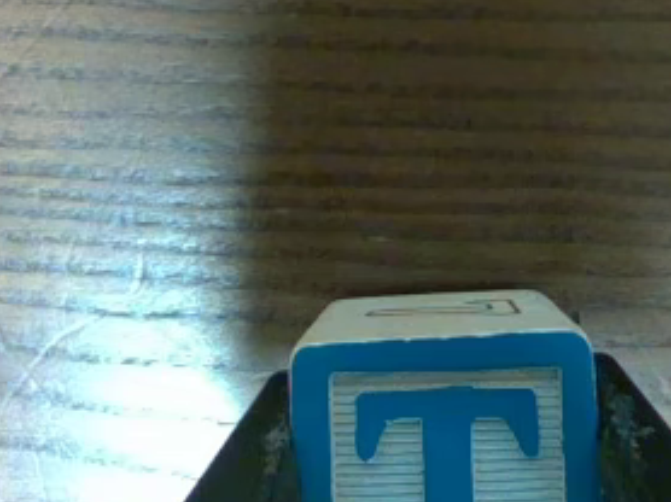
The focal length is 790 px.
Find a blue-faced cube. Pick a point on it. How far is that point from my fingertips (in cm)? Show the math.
Where the fingertips would meet: pixel (423, 445), depth ≈ 9.5 cm
Blue-faced cube: pixel (445, 401), depth ≈ 7.6 cm
Ahead = object depth - fingertip depth = 7.6 - 9.5 = -1.9 cm
Right of the fingertips ≈ 0.2 cm
Down from the fingertips ≈ -1.1 cm
Straight-line distance = √(ahead² + right² + down²) = √((-1.9)² + 0.2² + (-1.1)²) = 2.2 cm
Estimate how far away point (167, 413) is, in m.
0.111
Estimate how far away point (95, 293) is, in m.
0.107
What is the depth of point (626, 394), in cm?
8.3
